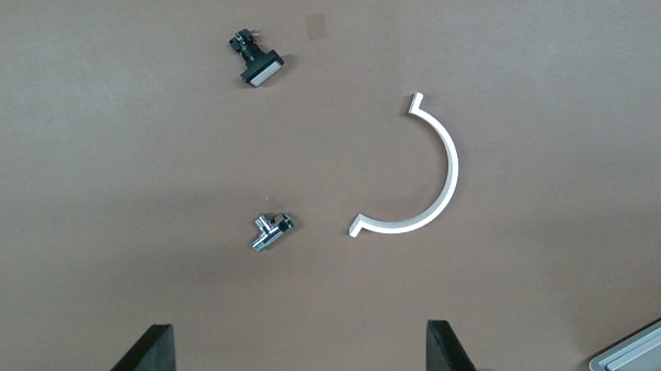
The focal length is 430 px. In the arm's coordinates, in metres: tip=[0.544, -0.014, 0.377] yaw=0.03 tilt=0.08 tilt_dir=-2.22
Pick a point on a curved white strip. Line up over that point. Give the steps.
Curved white strip: at (386, 227)
Going straight down, the gripper lands at: (336, 175)
Gap right in the picture ~ 0.062 m
Gap up in the picture ~ -0.064 m
Picture right, in the arm's axes = (cos(yaw), sin(yaw)) = (cos(0.03), sin(0.03)) = (1.000, 0.030)
Picture up, in the arm's axes = (-sin(yaw), cos(yaw)) = (-0.030, 1.000)
Move = gap right * picture right + gap up * picture up = 0.062 * (1.000, 0.030) + (-0.064) * (-0.030, 1.000) = (0.064, -0.062) m
Goal = tip + move = (0.544, -0.014) + (0.064, -0.062) = (0.608, -0.076) m
Distance to move = sqrt(0.064**2 + (-0.062)**2) = 0.089 m
Lined up already (within 0.02 m)? 0.089 >= 0.02, so no
